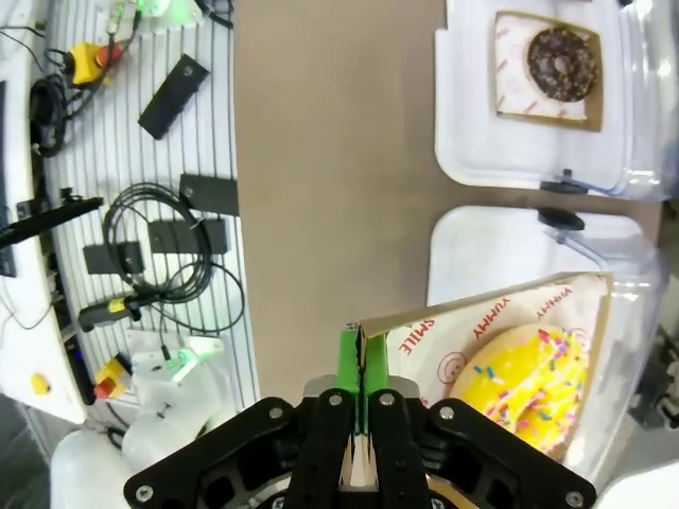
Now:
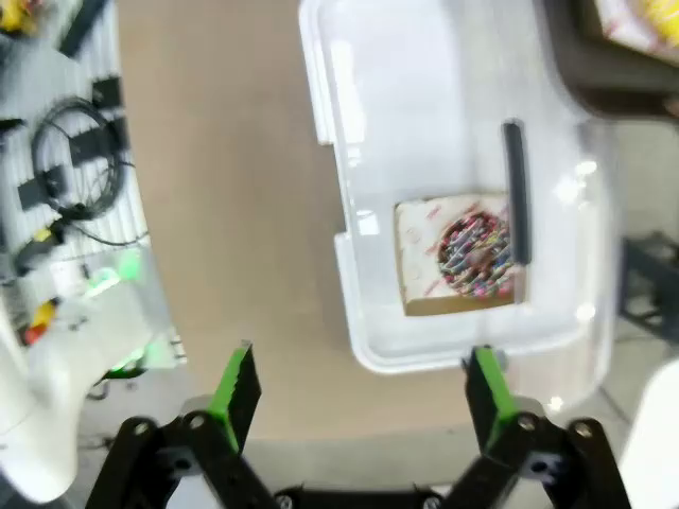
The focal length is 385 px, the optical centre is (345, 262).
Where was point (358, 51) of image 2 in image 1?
[470, 268]
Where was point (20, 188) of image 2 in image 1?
[85, 249]
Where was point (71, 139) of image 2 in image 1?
[150, 224]
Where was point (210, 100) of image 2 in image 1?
[333, 279]
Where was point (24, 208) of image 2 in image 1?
[90, 270]
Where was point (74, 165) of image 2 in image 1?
[153, 250]
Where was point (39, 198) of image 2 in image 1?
[111, 269]
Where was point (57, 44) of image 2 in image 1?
[135, 113]
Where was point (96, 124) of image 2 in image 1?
[181, 217]
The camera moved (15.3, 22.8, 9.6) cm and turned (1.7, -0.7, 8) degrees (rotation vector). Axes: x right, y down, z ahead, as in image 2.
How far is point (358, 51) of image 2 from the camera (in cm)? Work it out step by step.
Same point in image 1: (470, 268)
Lens distortion: too large to triangulate
Depth by eye ≈ 37.5 cm
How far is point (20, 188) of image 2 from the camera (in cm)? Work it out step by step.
Same point in image 1: (85, 249)
Lens distortion: too large to triangulate
Depth by eye ≈ 58.8 cm
